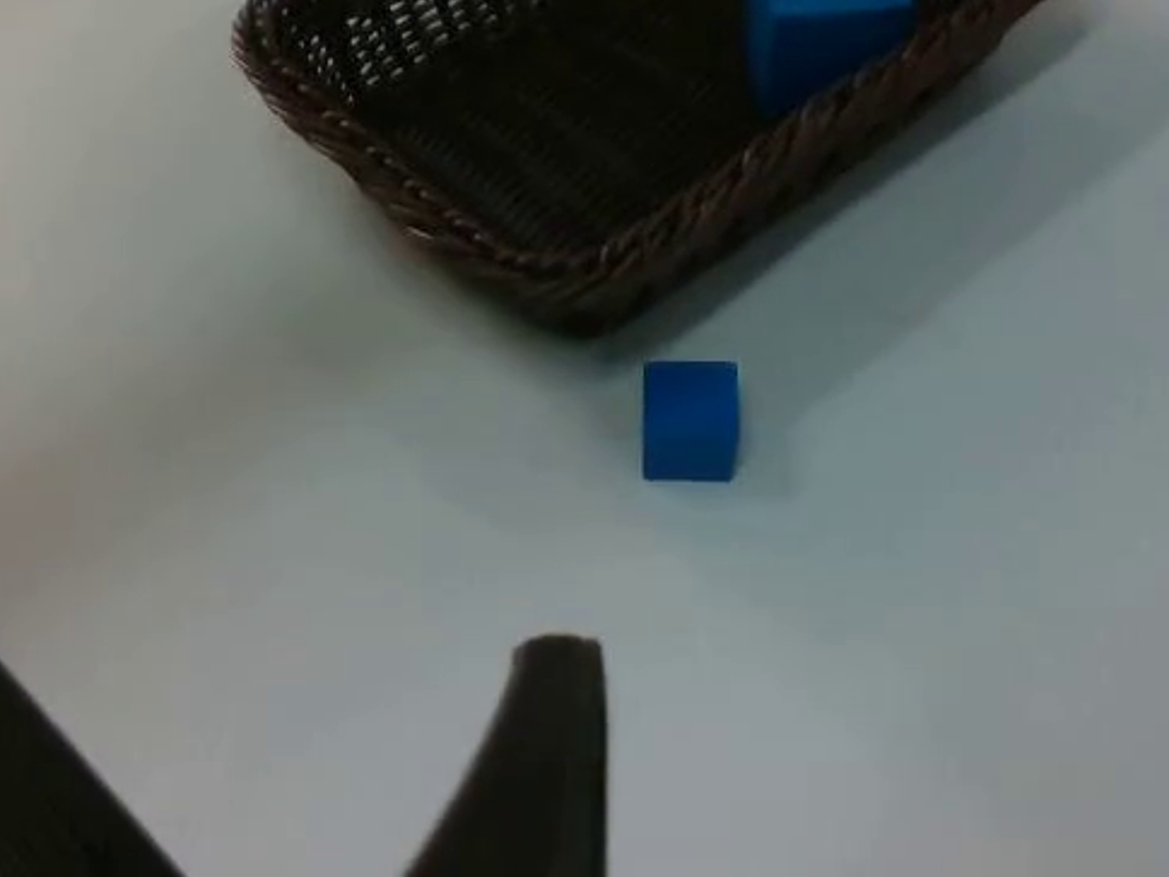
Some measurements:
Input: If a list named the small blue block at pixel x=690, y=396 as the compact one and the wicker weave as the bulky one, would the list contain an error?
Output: No.
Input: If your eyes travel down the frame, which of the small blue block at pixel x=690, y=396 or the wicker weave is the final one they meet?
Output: The small blue block.
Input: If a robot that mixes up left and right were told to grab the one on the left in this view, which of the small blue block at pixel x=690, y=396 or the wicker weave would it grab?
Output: The small blue block.
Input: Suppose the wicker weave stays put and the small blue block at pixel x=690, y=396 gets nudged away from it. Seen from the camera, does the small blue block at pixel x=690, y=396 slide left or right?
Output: Right.
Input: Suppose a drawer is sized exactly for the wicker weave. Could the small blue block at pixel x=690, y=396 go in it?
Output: Yes.
